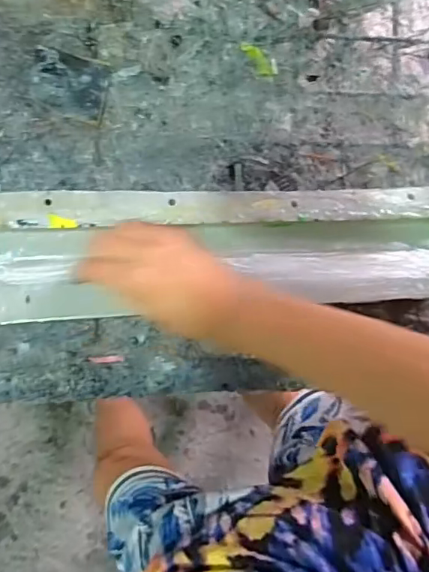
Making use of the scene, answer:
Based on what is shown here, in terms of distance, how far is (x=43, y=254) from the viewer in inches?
16.01

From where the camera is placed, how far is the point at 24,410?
1.272 metres

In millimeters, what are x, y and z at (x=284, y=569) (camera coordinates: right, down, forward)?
(66, 266, 547)

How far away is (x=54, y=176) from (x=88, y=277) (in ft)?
0.366

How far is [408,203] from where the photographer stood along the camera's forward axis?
1.530 ft

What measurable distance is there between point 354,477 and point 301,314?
320mm

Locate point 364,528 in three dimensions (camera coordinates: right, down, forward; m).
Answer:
(0.148, 0.231, 0.553)

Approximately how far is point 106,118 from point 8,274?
16.5 cm

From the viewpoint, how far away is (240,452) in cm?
146.0

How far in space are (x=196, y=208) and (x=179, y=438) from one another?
105.4 centimetres

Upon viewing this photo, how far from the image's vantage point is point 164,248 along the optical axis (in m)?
0.367

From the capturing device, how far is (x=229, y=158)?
462 mm

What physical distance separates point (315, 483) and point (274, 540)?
0.085m

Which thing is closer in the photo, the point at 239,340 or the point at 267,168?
the point at 239,340

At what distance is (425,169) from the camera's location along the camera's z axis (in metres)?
0.507

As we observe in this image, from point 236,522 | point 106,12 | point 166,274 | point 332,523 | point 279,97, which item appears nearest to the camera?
point 166,274

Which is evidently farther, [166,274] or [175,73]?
[175,73]

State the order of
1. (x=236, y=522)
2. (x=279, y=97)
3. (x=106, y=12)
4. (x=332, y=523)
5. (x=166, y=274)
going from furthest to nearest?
1. (x=236, y=522)
2. (x=332, y=523)
3. (x=279, y=97)
4. (x=106, y=12)
5. (x=166, y=274)

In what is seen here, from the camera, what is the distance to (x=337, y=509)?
1.966 ft

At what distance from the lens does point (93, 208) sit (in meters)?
0.406

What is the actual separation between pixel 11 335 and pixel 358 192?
346 mm

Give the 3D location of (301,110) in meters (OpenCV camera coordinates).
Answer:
(0.088, -0.180, 0.474)

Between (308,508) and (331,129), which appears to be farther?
(308,508)
